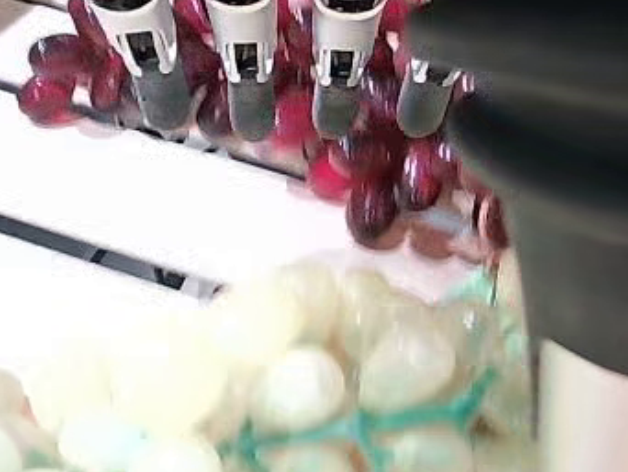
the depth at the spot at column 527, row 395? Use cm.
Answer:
12.7
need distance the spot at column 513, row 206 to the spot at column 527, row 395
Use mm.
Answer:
79
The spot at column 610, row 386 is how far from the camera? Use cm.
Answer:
6.5
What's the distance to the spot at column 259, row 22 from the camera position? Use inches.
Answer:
5.9
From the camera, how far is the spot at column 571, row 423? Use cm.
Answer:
7.1
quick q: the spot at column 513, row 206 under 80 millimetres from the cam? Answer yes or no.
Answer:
Yes.
